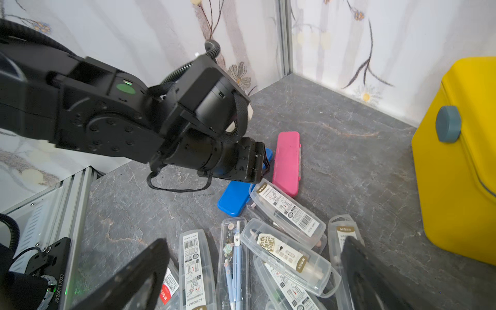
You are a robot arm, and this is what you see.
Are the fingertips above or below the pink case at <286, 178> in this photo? Below
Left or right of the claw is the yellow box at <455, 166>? Right
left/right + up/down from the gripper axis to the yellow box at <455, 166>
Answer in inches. 9.7 in right and 0.9 in down
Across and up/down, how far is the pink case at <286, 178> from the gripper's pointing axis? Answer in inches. 2.7 in right and 4.4 in down
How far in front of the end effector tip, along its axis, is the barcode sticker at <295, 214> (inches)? Around 5.4 in
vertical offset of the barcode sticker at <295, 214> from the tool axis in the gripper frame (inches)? 4.5 in down
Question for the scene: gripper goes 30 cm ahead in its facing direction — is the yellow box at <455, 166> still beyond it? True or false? False
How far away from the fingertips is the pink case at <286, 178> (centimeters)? Around 25.9 cm
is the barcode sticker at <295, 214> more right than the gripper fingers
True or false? True
